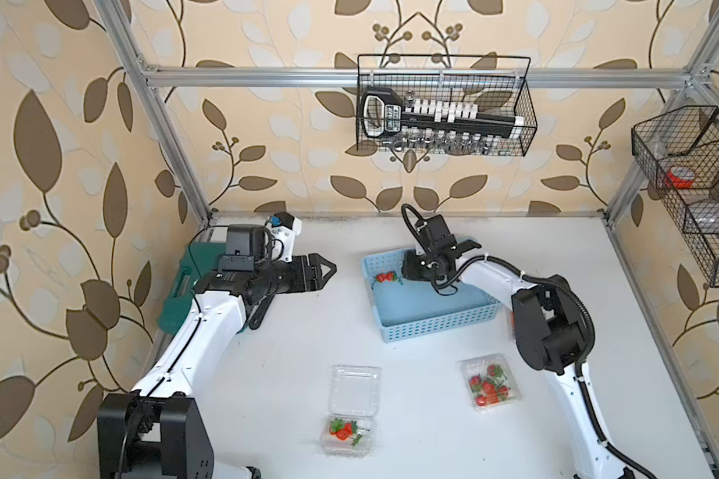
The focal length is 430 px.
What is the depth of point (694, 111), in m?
0.94
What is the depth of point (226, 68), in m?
0.94
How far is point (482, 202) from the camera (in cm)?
124.1
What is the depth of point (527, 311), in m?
0.64
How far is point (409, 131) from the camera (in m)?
0.90
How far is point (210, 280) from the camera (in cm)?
61.3
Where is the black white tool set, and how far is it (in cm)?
(385, 116), 86.2 cm
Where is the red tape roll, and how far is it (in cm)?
(680, 177), 82.8 cm
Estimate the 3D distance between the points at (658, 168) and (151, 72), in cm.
105.6
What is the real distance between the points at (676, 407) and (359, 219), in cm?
86.9
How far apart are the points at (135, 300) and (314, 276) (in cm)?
47.8
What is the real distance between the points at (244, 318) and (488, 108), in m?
0.72
